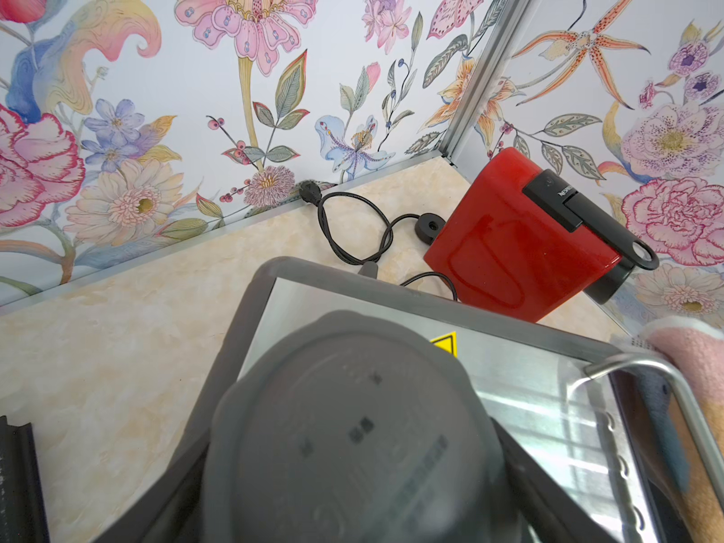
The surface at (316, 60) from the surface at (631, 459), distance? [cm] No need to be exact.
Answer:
46 cm.
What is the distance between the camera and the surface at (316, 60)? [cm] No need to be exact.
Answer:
39 cm.
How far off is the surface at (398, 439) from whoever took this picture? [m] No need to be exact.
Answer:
0.07 m.
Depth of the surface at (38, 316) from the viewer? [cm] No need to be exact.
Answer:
35 cm.
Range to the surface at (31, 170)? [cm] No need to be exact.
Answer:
29 cm.
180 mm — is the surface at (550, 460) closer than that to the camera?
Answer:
Yes.
